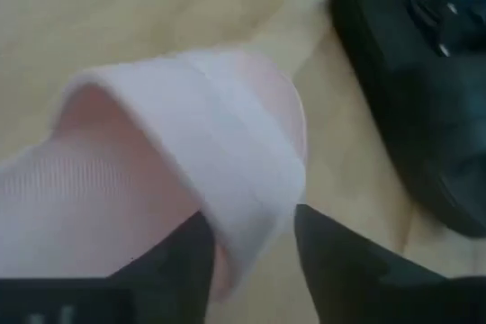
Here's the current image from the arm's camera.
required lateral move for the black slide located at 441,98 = right
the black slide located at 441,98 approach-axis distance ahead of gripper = 12.4 centimeters
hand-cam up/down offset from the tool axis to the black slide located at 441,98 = 2.6 centimeters up
